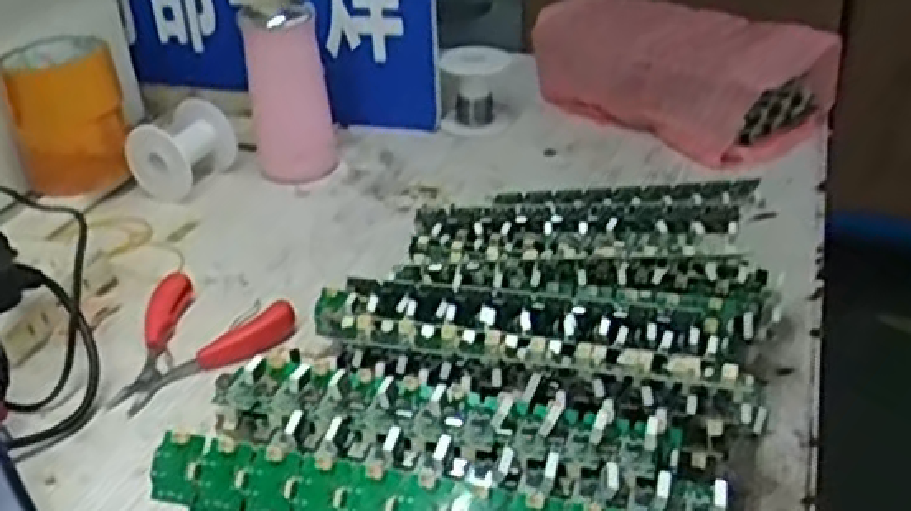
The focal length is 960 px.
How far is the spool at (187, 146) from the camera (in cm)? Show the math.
Edges: (134, 177), (230, 121)
Physical size across the view ≈ 9.3 cm
Size in pixels = √((230 − 134)² + (177 − 121)²) = 111 px
Depth = focal length × physical size / size in pixels = 960 × 9.3 / 111 = 80.4 cm
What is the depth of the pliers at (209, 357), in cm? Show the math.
Edges: (106, 406), (296, 315)
Physical size across the view ≈ 13.6 cm
Size in pixels = √((296 − 106)² + (406 − 315)²) = 211 px
Depth = focal length × physical size / size in pixels = 960 × 13.6 / 211 = 61.9 cm
